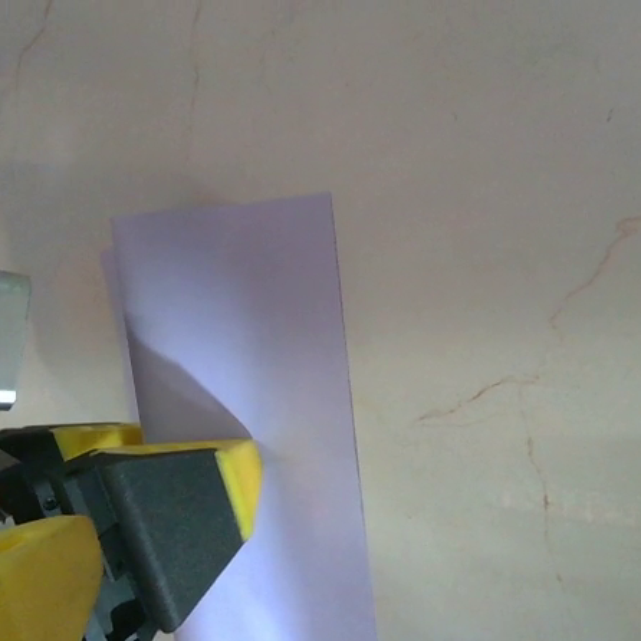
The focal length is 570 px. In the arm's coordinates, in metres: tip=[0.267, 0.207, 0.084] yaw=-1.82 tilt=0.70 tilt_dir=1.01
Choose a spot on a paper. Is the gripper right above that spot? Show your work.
Paper: at (230, 295)
Spot straight below the gripper: (552, 416)
Error right in the picture ≈ -0.132 m
Error up in the picture ≈ 0.016 m
Picture right, in the arm's axes = (cos(yaw), sin(yaw)) = (cos(-1.82), sin(-1.82)) = (-0.247, -0.969)
Picture up, in the arm's axes = (-sin(yaw), cos(yaw)) = (0.969, -0.247)
Move = error right · picture right + error up · picture up = -0.132 · (-0.247, -0.969) + 0.016 · (0.969, -0.247) = (0.048, 0.124) m
Target = tip + move = (0.267, 0.207) + (0.048, 0.124) = (0.315, 0.331) m
Length of the move = √(0.048² + 0.124²) = 0.133 m
Lined up (within 0.02 m)? 0.133 ≥ 0.02, so no
